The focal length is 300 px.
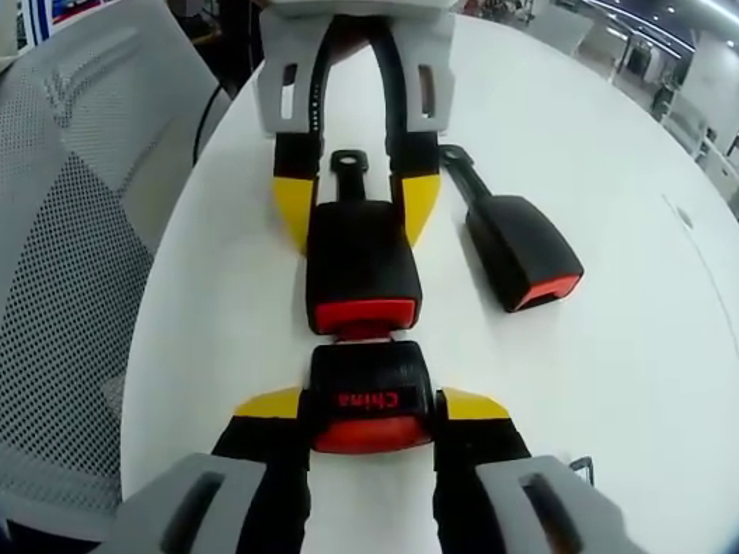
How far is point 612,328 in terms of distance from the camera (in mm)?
157

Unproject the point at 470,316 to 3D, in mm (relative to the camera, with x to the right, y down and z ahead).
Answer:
(56, 22, 159)

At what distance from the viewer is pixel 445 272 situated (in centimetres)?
17.4

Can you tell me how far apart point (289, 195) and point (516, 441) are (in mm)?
141

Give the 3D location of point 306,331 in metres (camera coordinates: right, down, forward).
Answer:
(-0.032, 0.028, 0.148)

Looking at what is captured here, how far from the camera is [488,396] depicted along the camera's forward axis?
134mm

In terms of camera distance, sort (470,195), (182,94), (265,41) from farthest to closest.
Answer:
1. (182,94)
2. (470,195)
3. (265,41)

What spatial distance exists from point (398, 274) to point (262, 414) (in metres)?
0.082

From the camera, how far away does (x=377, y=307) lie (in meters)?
0.128

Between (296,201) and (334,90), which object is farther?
(334,90)

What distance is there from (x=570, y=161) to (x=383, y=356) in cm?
30.6

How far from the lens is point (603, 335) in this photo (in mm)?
154

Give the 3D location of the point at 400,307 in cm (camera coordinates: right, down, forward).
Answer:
(1.3, 1.3, 12.9)

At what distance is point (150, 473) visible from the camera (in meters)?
0.094

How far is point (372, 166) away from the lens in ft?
0.742

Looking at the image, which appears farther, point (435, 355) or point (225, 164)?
point (225, 164)

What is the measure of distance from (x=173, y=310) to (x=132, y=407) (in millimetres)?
64

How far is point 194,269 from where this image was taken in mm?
164

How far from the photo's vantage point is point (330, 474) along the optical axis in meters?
0.110

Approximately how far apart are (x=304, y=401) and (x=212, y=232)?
14.0 cm

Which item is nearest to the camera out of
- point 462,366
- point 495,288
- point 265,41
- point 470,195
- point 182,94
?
point 265,41

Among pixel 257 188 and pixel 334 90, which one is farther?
pixel 334 90

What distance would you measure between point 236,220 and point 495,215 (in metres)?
0.168
